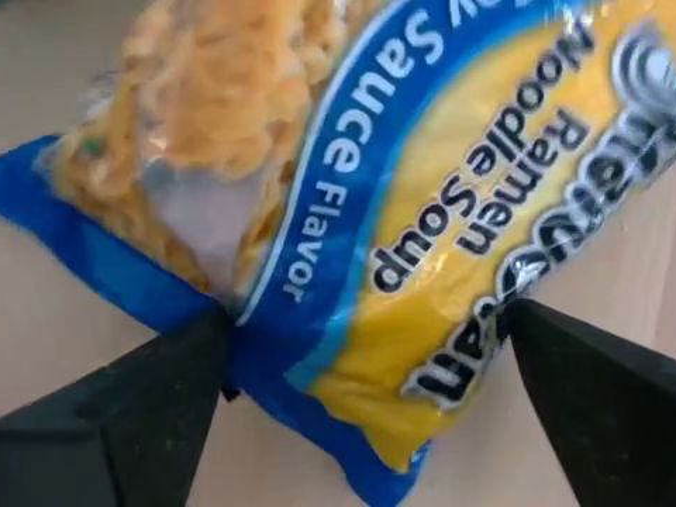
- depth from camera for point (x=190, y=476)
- approximately 3.4 in
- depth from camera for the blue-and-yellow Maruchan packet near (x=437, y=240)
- approximately 3.5 in
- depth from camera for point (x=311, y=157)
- approximately 3.4 in
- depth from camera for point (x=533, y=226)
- approximately 3.6 in
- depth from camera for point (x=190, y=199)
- approximately 3.6 in
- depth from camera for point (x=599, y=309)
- approximately 5.2 in
